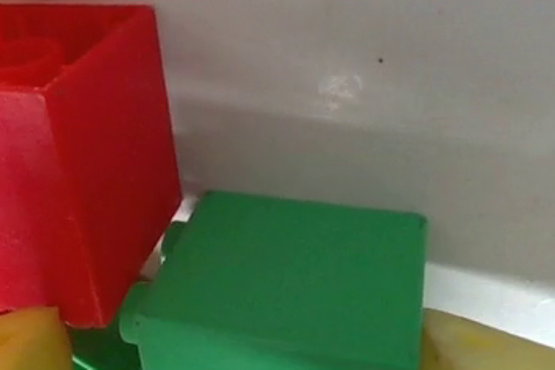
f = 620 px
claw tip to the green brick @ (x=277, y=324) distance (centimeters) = 1.3
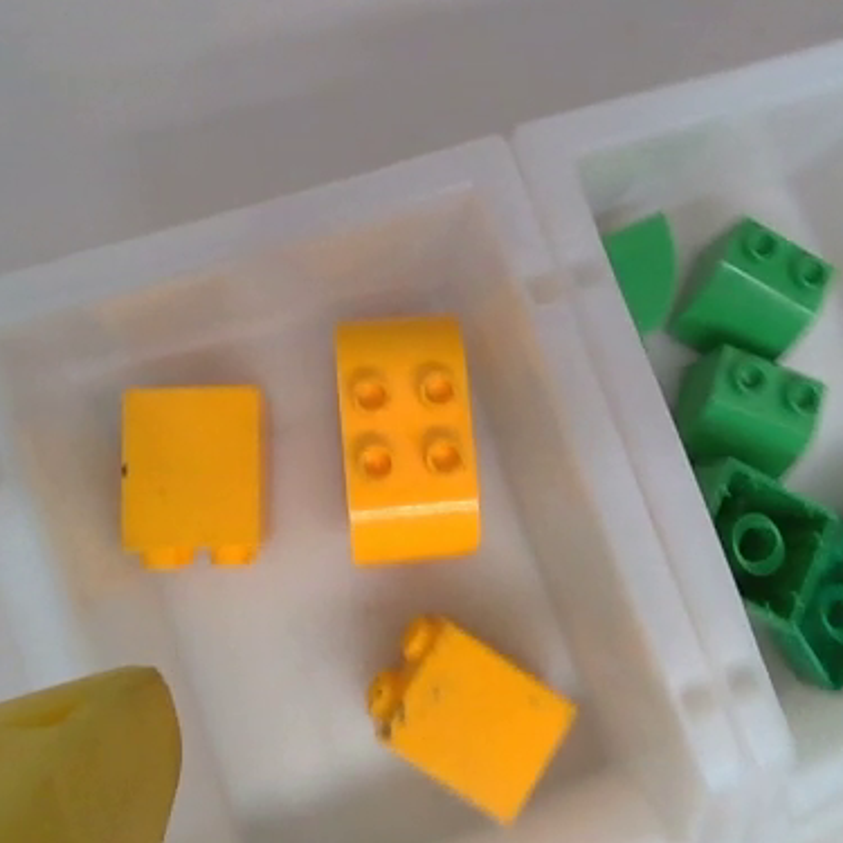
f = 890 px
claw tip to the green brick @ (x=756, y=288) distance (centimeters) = 18.0
